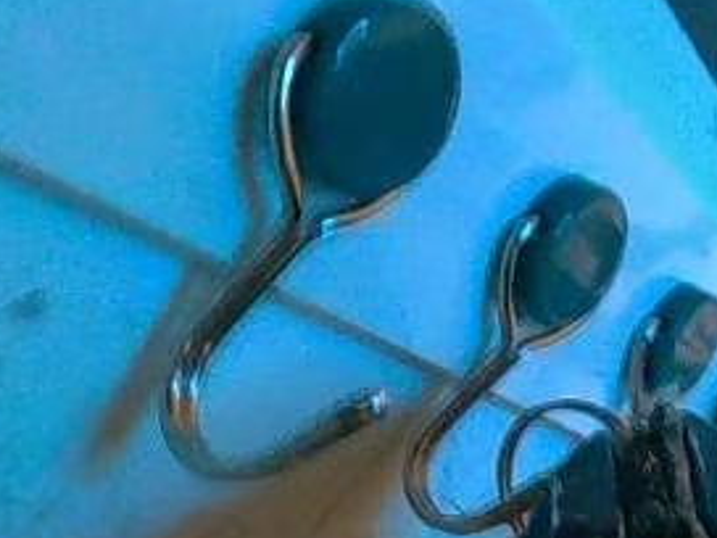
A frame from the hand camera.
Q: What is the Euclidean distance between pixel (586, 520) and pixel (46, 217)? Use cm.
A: 5.0
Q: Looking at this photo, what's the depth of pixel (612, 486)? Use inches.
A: 3.7
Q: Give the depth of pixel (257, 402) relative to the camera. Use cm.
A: 10.6
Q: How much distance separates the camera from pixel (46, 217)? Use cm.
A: 8.3
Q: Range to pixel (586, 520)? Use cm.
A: 9.0
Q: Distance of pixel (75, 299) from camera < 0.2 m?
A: Yes
